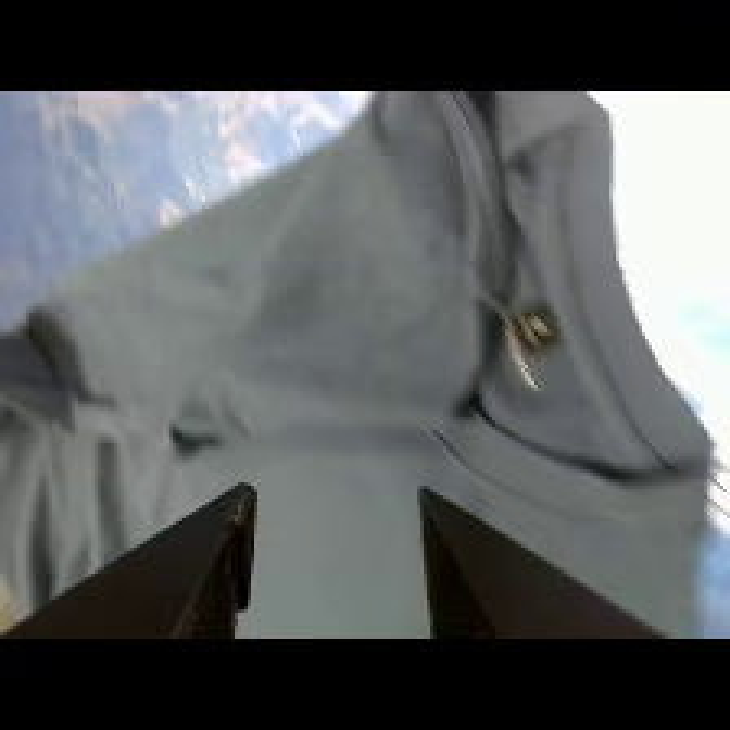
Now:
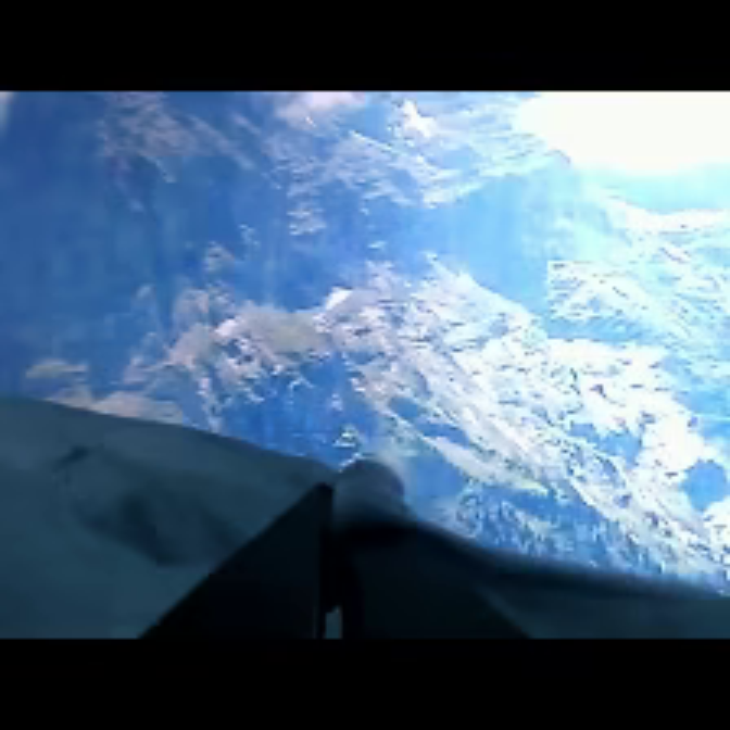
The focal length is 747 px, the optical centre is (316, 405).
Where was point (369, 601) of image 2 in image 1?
on the gripper
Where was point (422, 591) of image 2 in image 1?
on the gripper
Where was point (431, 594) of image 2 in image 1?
on the gripper
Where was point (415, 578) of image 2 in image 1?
on the gripper
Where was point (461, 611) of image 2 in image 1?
on the gripper
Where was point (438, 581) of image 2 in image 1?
on the gripper
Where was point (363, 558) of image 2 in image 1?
on the gripper
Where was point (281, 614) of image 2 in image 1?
on the gripper
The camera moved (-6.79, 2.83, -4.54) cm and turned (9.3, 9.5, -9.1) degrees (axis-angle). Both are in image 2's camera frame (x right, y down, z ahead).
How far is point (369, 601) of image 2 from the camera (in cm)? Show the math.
In image 1: it moves with the camera, so can't triangulate
Depth ≈ 13.3 cm
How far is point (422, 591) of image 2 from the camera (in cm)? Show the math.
In image 1: it moves with the camera, so can't triangulate
Depth ≈ 13.3 cm
